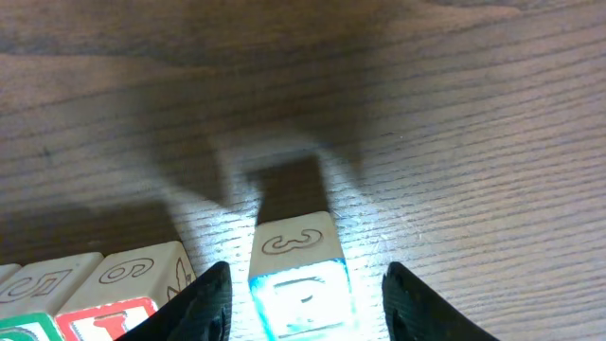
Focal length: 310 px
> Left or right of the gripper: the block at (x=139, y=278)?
From the hand's current position, the block at (x=139, y=278) is to the left.
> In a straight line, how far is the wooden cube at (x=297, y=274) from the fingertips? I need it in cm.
The wooden cube at (x=297, y=274) is located 0.5cm from the end effector's fingertips.
